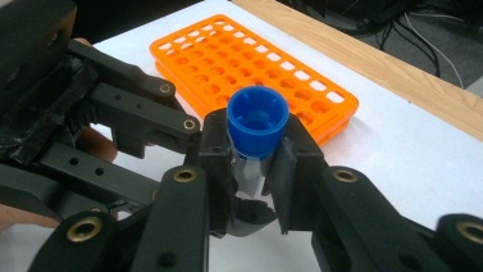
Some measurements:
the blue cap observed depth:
0.093 m
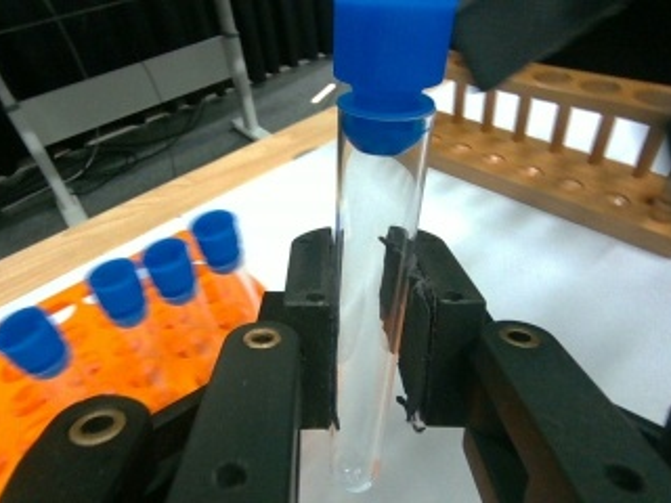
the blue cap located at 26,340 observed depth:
0.133 m
